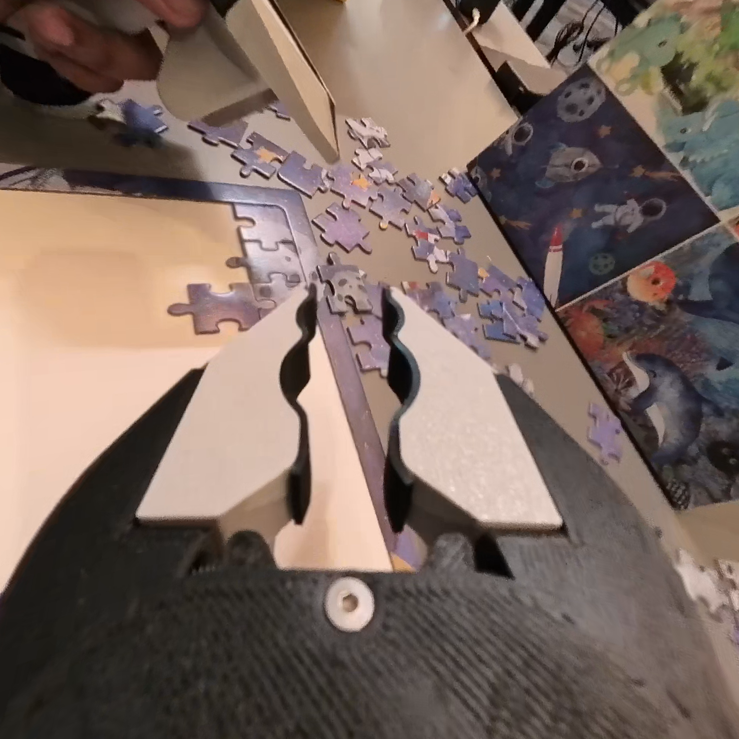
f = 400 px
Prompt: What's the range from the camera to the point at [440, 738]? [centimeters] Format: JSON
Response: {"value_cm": 4.5}

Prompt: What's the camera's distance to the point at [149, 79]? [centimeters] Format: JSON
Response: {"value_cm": 17.2}

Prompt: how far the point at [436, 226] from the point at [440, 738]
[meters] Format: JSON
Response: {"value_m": 0.293}

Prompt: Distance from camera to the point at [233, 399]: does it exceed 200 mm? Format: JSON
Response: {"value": false}

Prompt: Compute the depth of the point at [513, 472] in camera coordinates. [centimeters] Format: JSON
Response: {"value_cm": 7.4}

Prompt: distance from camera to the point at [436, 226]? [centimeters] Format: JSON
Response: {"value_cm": 29.5}

